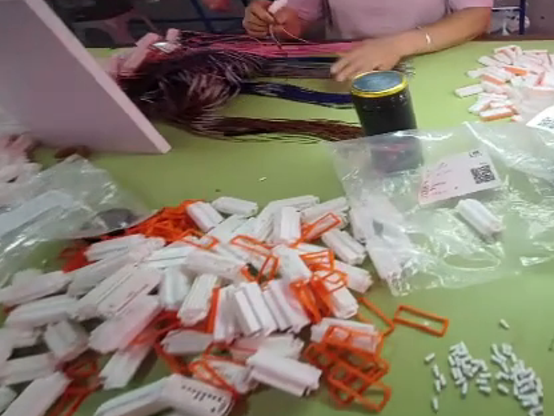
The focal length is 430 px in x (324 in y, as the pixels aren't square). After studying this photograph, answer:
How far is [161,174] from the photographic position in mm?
697

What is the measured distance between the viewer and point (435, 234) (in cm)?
43.7

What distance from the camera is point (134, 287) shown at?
475 mm

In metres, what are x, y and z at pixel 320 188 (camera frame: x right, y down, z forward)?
(0.055, -0.030, 0.563)

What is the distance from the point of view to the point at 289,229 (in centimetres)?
48.8

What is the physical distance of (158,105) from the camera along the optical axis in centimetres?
82.5

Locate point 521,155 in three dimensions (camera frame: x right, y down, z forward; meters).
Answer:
(0.246, -0.063, 0.400)

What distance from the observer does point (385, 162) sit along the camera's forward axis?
0.47 metres

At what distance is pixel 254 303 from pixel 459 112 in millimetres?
415

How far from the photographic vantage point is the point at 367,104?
1.425 feet

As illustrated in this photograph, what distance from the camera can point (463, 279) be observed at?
1.308 feet

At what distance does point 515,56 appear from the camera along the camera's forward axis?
0.63m

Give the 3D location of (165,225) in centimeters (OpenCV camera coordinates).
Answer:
(-11.8, 1.9, 57.3)
